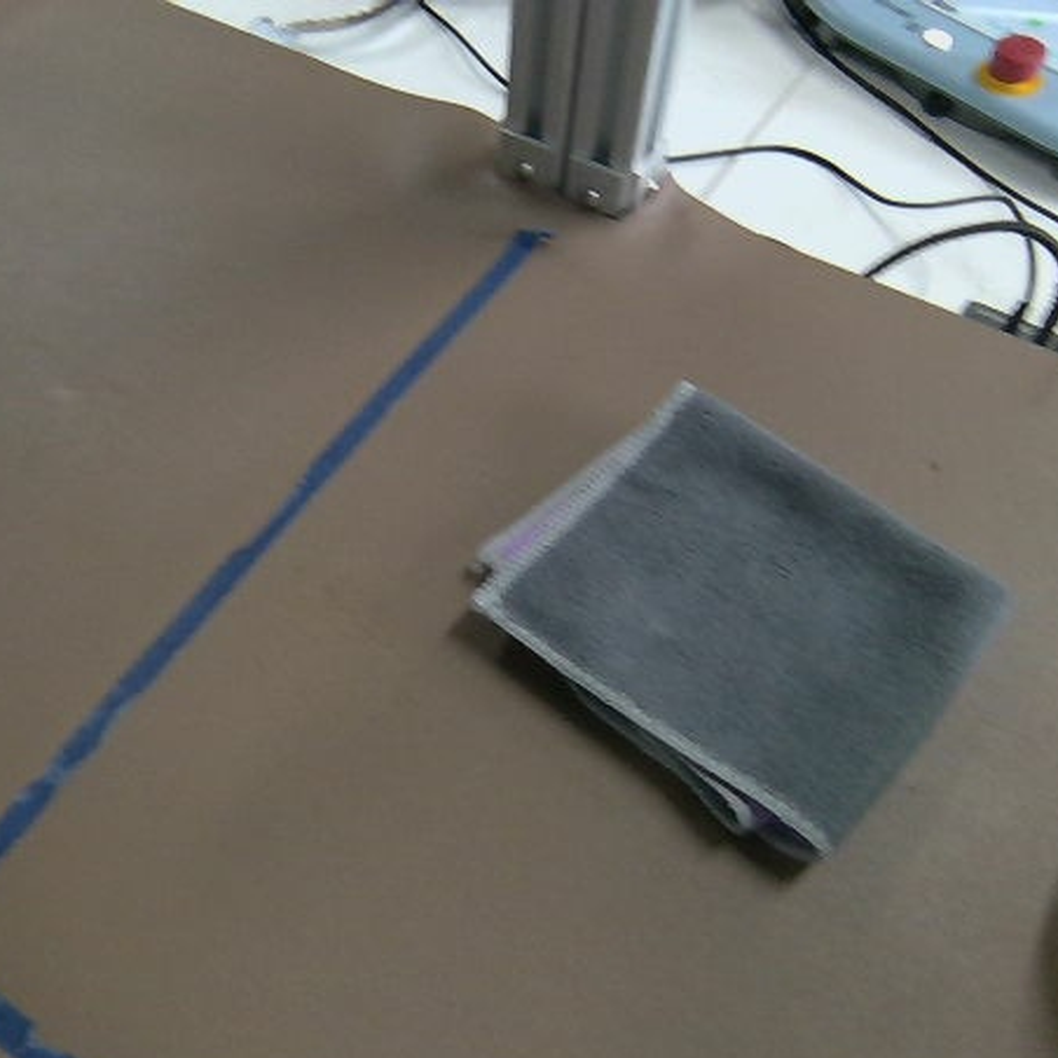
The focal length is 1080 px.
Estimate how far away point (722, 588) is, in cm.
35.6
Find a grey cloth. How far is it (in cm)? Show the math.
Location: (775, 637)
Endpoints: (579, 477), (915, 746)
Size in pixels = sqrt((915 - 579)**2 + (746 - 477)**2) = 430 px
True size ~ 13.7 cm
Depth = focal length * true size / size in pixels = 1080 * 13.7 / 430 = 34.4 cm
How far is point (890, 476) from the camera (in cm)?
39.1
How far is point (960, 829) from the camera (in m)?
0.322
